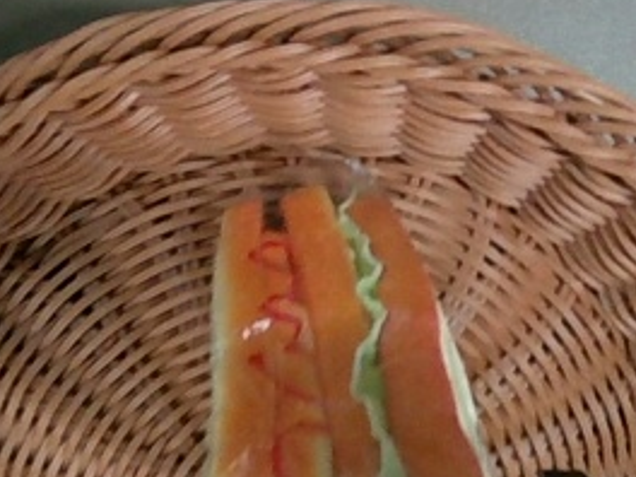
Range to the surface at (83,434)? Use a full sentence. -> The picture puts the surface at (83,434) at a depth of 0.27 m.
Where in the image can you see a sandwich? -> (338,466)
